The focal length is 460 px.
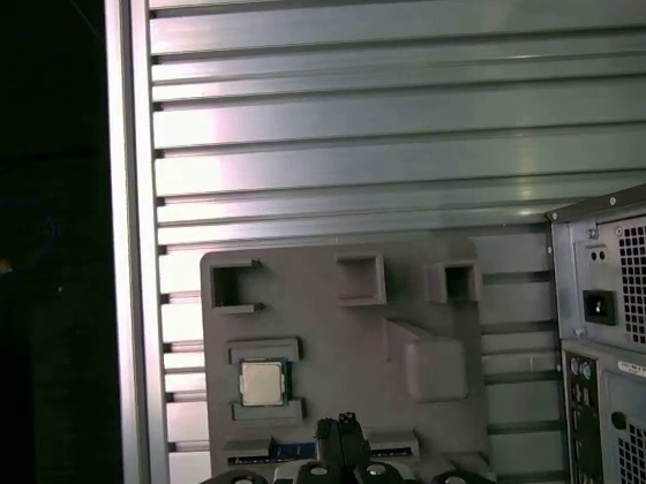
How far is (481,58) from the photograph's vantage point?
386 mm

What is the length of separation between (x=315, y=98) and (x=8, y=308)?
120.8 centimetres

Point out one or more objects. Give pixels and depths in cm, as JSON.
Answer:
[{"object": "cpu", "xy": [263, 383], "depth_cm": 34.2}]

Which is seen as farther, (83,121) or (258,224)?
(83,121)

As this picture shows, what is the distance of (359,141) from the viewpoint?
0.379 metres

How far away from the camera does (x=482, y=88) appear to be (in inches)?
15.10

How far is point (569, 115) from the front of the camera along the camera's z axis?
0.382 meters

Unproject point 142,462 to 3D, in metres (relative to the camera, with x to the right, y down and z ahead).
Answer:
(-0.146, 0.179, 0.356)

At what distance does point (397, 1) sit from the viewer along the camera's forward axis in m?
0.389

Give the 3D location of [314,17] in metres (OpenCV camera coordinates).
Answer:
(-0.007, -0.188, 0.387)

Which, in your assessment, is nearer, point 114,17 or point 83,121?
point 114,17

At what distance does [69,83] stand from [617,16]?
1284mm

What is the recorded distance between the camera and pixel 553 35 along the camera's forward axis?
0.388 m

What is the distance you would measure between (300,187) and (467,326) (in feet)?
0.573

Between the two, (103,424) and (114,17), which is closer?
(114,17)

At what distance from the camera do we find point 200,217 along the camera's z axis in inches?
14.69

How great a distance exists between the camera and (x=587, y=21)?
389mm

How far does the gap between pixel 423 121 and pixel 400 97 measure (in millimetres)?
28
